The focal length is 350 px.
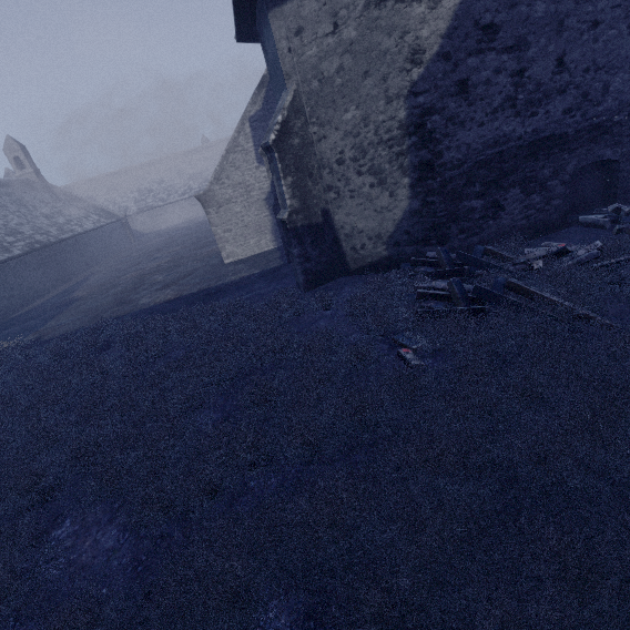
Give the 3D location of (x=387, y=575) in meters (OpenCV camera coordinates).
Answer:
(0.56, 2.02, 2.79)

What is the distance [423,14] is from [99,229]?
35.1m

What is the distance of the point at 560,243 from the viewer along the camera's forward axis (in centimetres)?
841

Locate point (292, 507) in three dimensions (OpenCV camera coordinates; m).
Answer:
(-0.24, 1.98, 3.67)

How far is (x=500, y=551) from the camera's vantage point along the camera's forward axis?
2914mm

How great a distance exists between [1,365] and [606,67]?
59.8ft

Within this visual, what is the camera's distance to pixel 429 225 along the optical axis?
28.8 feet

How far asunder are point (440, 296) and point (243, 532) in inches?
207

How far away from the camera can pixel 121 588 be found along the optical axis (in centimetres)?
339

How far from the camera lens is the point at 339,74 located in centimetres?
812

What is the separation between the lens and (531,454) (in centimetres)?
363

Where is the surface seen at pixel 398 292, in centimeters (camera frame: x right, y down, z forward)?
(183, -50, 781)

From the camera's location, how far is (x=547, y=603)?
2445 mm

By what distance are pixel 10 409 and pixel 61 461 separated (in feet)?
11.2

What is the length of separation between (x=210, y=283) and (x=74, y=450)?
9364 millimetres

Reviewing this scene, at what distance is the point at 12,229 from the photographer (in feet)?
79.1

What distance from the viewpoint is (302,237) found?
9.83 m

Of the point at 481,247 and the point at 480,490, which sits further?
the point at 481,247

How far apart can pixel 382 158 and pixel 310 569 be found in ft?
27.1

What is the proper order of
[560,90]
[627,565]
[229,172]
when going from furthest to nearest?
[229,172], [560,90], [627,565]

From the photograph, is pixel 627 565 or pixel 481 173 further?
pixel 481 173

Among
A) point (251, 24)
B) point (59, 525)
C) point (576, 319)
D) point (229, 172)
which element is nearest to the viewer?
point (59, 525)
